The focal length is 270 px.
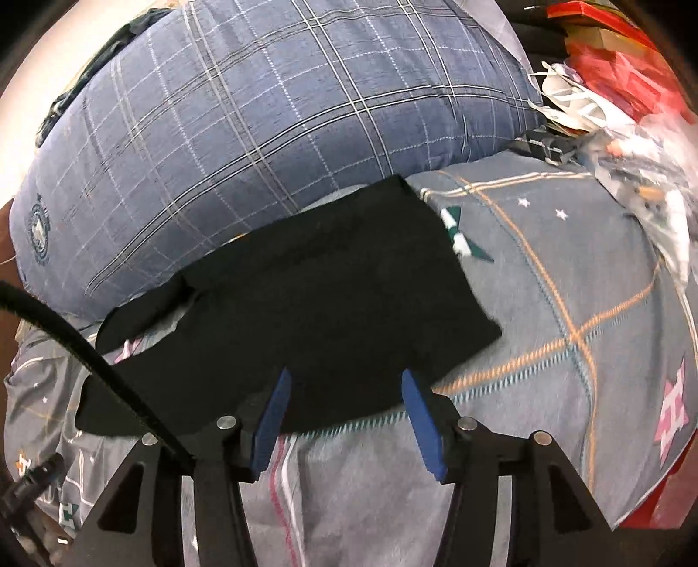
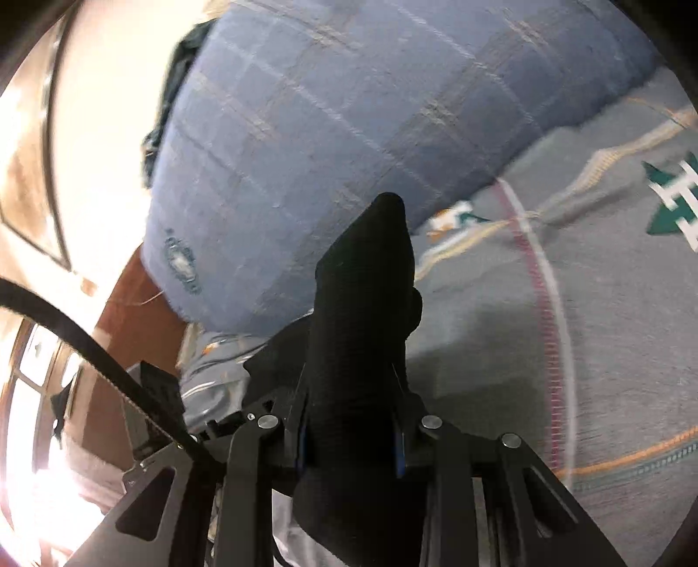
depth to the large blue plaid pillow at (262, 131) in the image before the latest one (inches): 11.8
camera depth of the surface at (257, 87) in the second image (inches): 10.2
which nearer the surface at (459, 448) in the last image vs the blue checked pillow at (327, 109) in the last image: surface at (459, 448) in the last image
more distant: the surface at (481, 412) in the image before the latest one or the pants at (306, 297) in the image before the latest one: pants at (306, 297) in the image before the latest one
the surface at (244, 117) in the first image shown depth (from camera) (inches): 11.1
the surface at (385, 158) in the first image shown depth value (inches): 13.6
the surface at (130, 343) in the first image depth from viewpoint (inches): 12.5
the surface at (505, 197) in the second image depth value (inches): 8.6
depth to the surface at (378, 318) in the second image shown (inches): 4.2
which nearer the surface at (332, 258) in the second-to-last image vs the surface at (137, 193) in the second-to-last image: surface at (332, 258) in the second-to-last image
